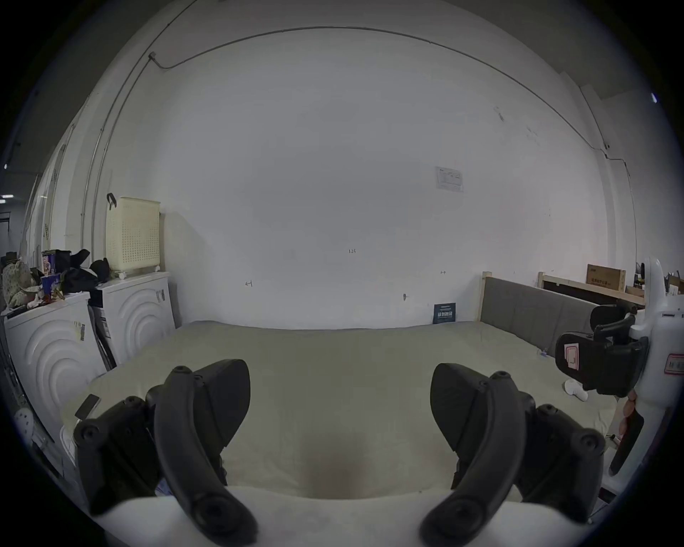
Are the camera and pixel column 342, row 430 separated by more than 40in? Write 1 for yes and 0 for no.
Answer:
0
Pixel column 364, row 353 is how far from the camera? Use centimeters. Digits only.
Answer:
88.8
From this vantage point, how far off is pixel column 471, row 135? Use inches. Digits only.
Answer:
43.5
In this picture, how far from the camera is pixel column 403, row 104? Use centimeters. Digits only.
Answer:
107.1
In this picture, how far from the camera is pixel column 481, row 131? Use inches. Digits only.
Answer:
43.1
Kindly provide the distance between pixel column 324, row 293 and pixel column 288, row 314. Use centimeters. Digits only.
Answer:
26.2
